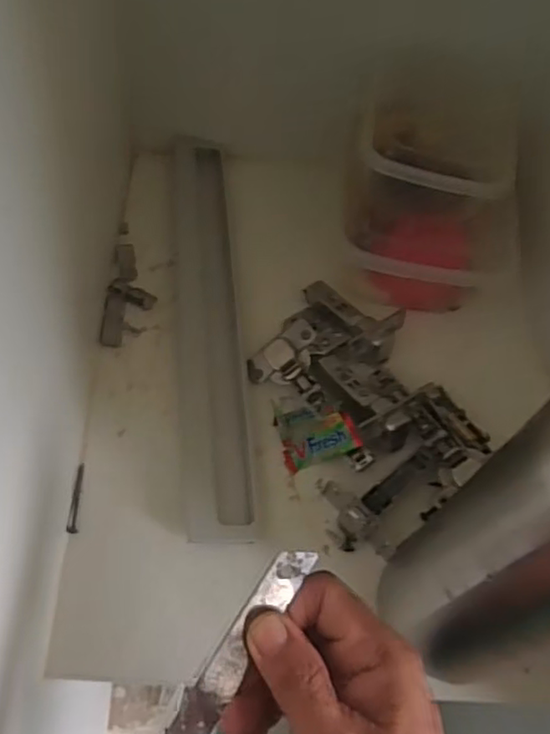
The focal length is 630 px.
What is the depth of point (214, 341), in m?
0.509
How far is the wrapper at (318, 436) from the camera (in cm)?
44.9
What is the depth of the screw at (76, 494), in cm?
43.0
